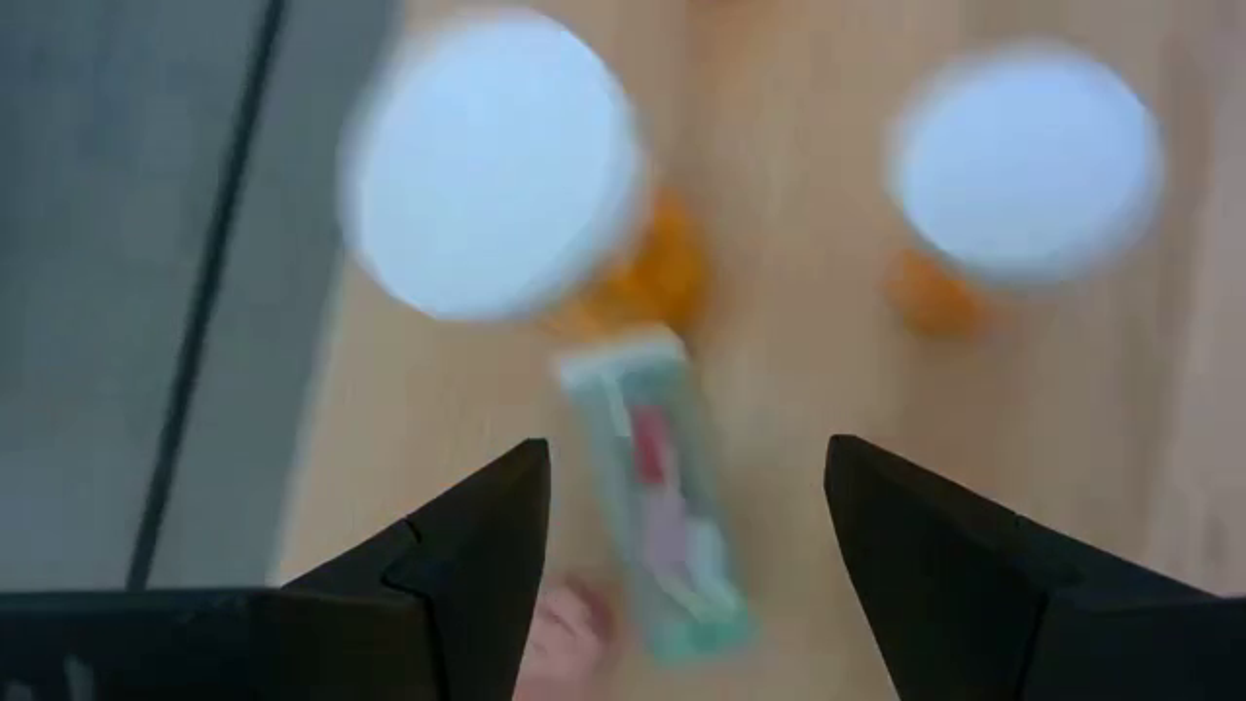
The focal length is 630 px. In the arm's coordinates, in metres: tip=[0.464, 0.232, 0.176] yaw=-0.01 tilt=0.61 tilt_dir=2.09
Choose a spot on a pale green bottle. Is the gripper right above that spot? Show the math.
Pale green bottle: at (655, 495)
Going straight down, the gripper lands at: (719, 466)
Gap right in the image ~ -0.014 m
Gap up in the image ~ -0.006 m
Image right, in the arm's axes = (cos(yaw), sin(yaw)) = (cos(-0.01), sin(-0.01)) = (1.000, -0.010)
Image up, in the arm's axes = (-sin(yaw), cos(yaw)) = (0.010, 1.000)
Move = gap right * image right + gap up * image up = -0.014 * (1.000, -0.010) + (-0.006) * (0.010, 1.000) = (-0.014, -0.006) m
New position = tip + move = (0.464, 0.232) + (-0.014, -0.006) = (0.450, 0.226) m
Length of the move = sqrt((-0.014)**2 + (-0.006)**2) = 0.015 m
Lined up (within 0.02 m)? 0.015 < 0.02, so yes
